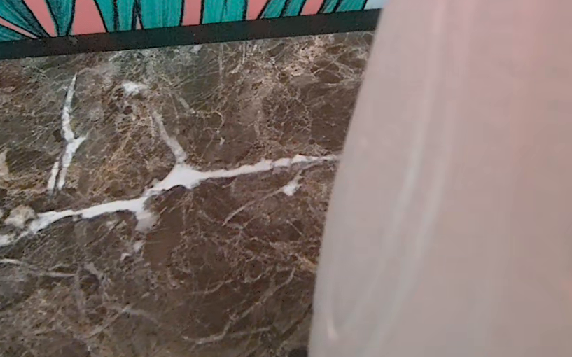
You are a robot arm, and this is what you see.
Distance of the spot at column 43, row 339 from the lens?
Estimated at 235 millimeters.

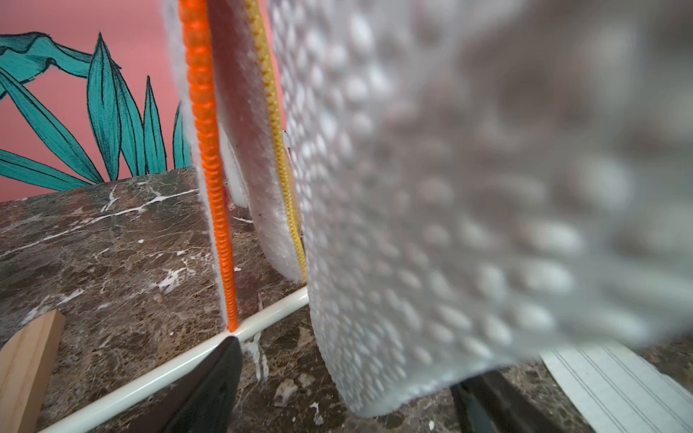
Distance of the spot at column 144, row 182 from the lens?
Estimated at 387 millimeters.

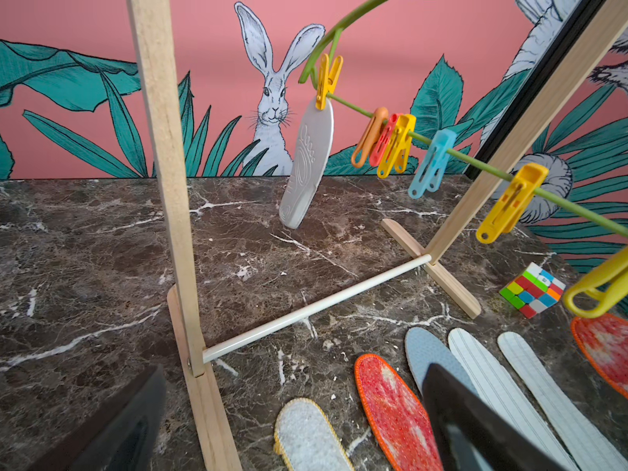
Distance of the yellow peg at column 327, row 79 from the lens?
Estimated at 308 millimeters.

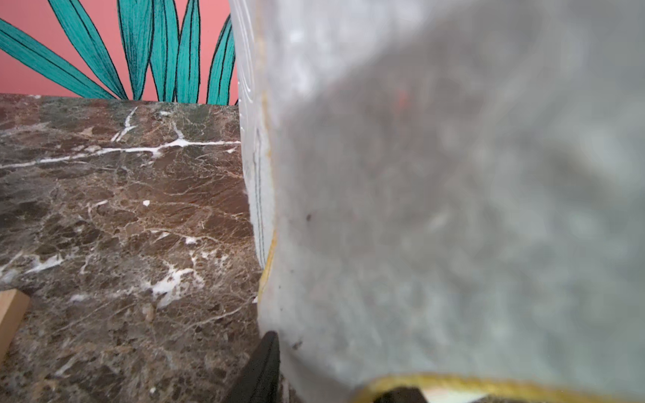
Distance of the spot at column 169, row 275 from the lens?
Estimated at 183 millimeters.

